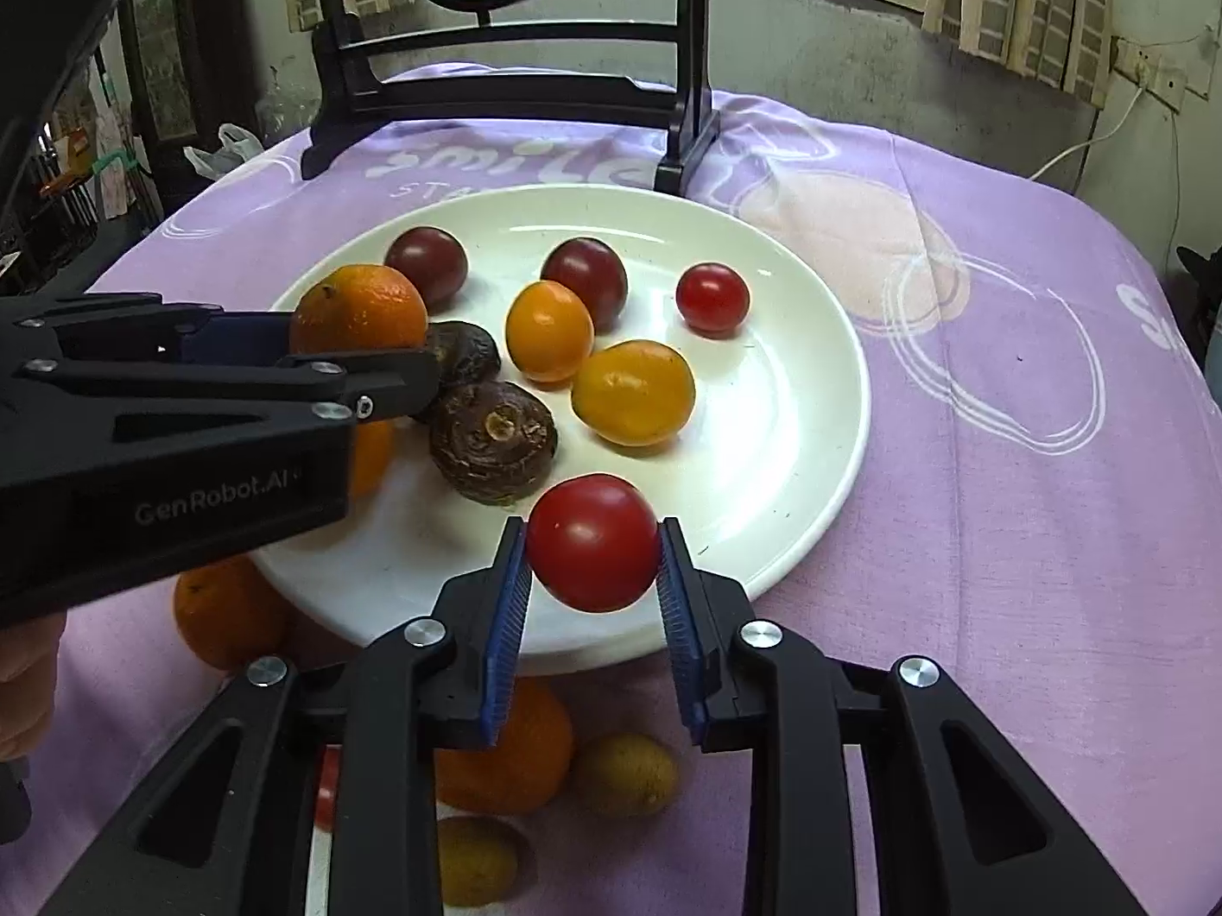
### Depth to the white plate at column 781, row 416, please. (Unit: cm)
19.4 centimetres from the camera.

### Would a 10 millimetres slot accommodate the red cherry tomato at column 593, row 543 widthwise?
No.

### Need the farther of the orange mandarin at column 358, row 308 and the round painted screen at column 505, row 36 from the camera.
Probably the round painted screen.

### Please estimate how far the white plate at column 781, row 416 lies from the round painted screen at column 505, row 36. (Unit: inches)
About 13.9 inches.

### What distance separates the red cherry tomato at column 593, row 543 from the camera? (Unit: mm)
I'd say 101 millimetres.

